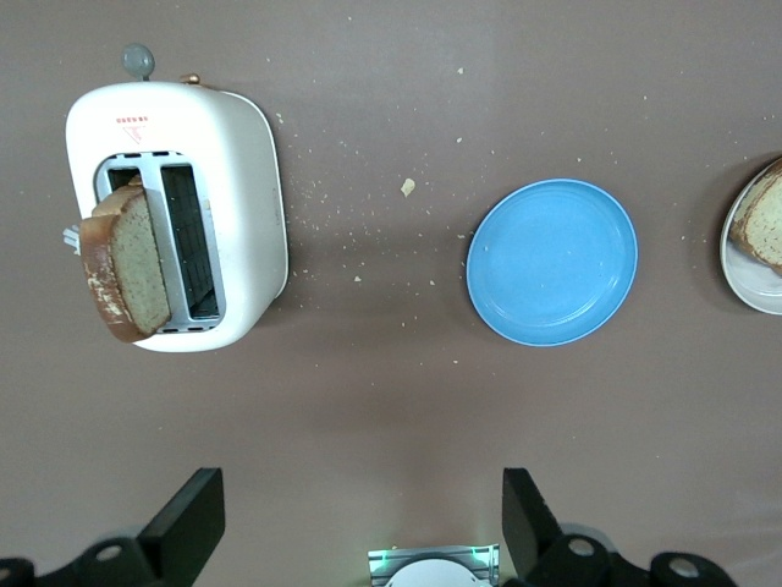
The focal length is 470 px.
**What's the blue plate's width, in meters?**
Roughly 0.197 m

